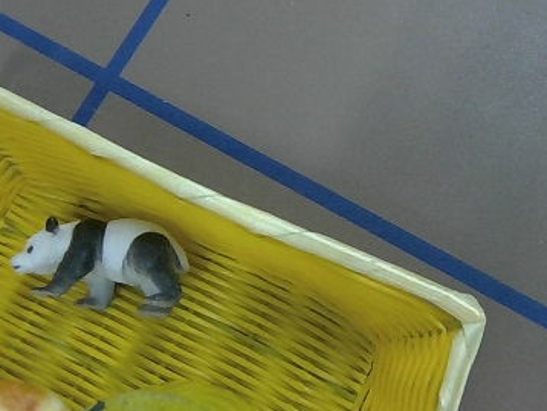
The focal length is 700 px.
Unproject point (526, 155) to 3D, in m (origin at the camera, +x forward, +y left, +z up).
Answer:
(0.371, -0.137, 0.027)

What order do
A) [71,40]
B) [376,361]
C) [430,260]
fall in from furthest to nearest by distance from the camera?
1. [71,40]
2. [430,260]
3. [376,361]

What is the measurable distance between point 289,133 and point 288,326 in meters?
0.105

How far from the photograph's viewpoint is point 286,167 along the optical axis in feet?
1.278

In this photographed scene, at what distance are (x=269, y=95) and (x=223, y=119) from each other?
0.029 meters

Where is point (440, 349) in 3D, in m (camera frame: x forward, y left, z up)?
(0.302, -0.072, -0.061)

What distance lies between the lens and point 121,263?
1.170 feet

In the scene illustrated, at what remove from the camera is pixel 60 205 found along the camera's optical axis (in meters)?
0.396

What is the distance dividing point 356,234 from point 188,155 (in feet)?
0.341

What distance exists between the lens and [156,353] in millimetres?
374

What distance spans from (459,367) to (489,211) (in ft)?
0.350

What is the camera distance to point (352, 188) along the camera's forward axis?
38.3 cm

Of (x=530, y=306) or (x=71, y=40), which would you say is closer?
(x=530, y=306)

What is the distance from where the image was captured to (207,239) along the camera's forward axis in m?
0.364

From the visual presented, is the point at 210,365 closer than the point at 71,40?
Yes

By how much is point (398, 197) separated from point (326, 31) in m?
0.105

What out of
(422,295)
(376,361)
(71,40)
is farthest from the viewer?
(71,40)

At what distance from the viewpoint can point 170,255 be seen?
0.355 meters

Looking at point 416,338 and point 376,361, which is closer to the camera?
point 416,338

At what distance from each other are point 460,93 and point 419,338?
0.142m

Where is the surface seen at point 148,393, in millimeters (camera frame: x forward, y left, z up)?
(324, 54, -82)

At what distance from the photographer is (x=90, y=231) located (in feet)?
1.194

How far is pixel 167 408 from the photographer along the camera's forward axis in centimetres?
32.1
